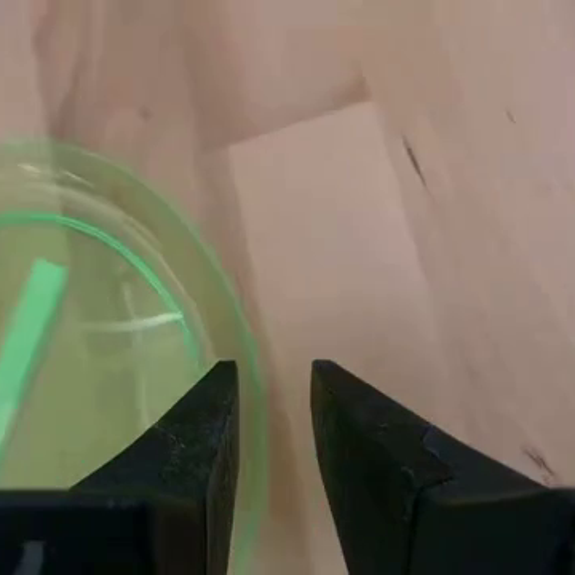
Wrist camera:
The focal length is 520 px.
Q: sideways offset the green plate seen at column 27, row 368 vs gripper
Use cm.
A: 6.9 cm to the left to line up with the green plate seen at column 27, row 368.
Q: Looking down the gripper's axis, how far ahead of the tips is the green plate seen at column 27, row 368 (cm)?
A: 3.6 cm more.
